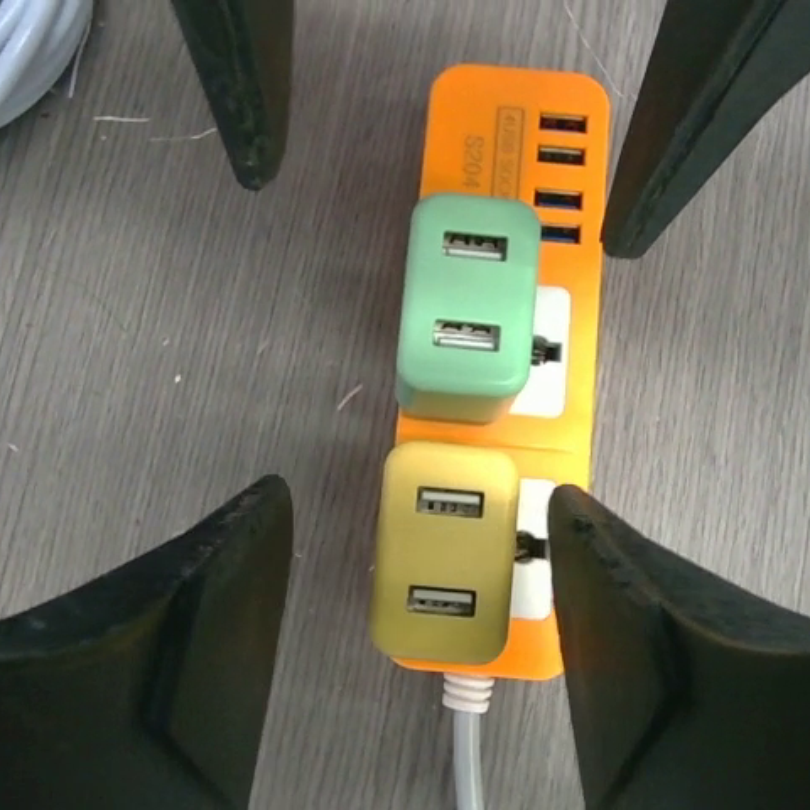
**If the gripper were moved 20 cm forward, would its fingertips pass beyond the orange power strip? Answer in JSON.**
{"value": true}

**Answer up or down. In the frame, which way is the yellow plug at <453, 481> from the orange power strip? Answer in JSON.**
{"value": "down"}

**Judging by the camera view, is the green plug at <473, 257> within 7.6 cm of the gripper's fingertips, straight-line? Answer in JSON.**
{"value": true}

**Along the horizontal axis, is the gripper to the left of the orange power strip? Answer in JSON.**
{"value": true}

